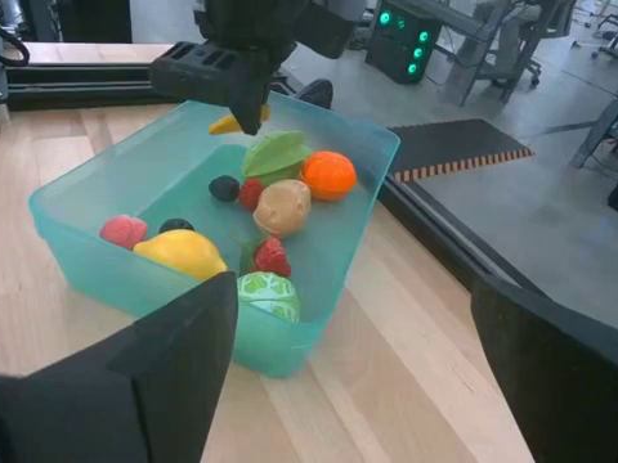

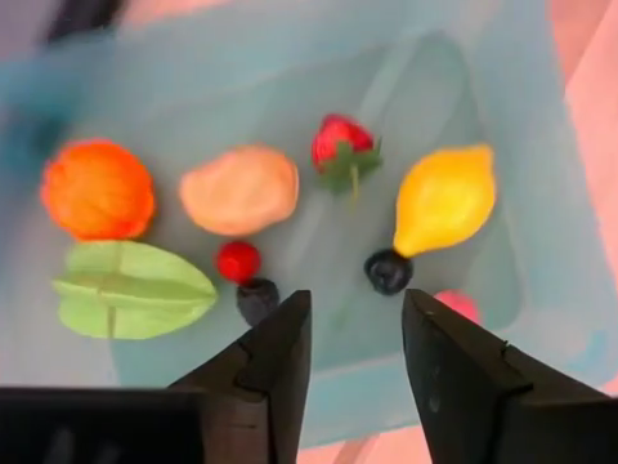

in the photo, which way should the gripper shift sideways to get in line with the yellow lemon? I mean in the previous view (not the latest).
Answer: left
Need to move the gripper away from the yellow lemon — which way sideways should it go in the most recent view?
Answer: left
